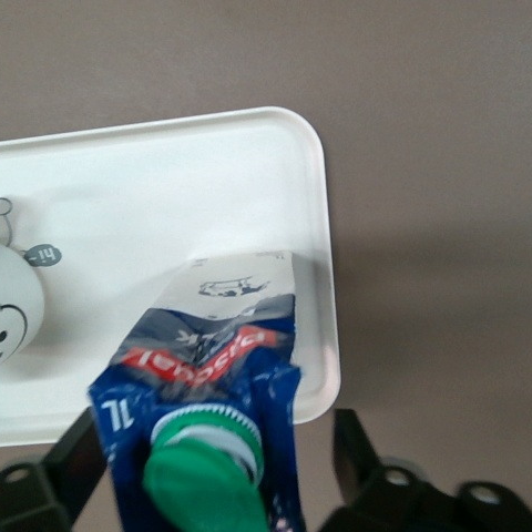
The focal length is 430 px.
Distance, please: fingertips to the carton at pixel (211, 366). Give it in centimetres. Roughly 5.2 cm
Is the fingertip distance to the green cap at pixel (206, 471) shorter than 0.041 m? No
